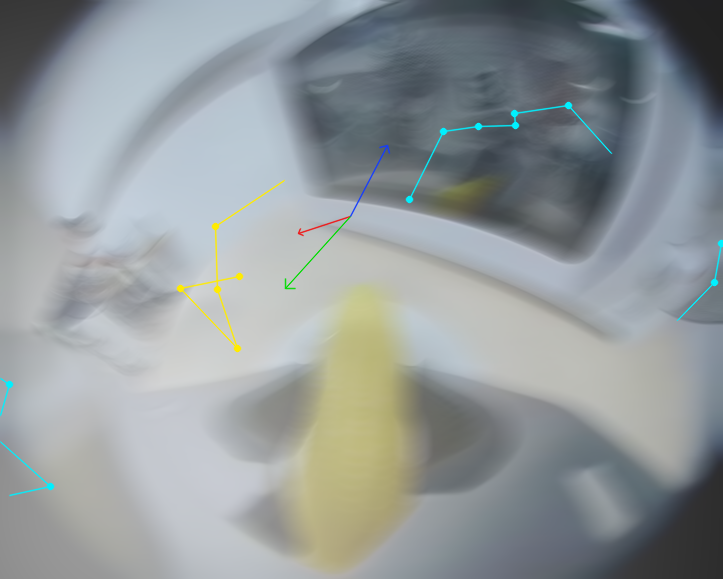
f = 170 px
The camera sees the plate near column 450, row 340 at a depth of 11 cm.
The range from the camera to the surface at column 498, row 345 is 11 cm.
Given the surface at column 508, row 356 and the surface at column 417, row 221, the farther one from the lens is the surface at column 417, row 221.
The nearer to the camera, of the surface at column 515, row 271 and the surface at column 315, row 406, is the surface at column 315, row 406.
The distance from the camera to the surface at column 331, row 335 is 10 cm.
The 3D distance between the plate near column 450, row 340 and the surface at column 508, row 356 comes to 5 cm.
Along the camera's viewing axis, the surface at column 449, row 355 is 10 cm out.
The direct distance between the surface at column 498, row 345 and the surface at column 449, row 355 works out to 5 cm.
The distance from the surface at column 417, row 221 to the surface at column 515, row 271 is 10 cm.
